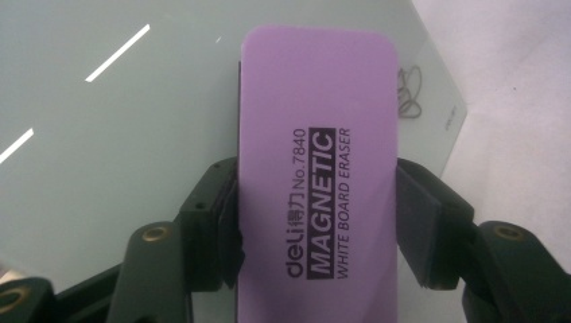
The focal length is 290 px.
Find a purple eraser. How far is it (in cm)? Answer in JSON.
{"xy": [318, 152], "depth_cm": 8.1}
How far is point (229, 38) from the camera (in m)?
0.113
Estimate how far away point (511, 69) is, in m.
0.225
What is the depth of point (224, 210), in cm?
6.9
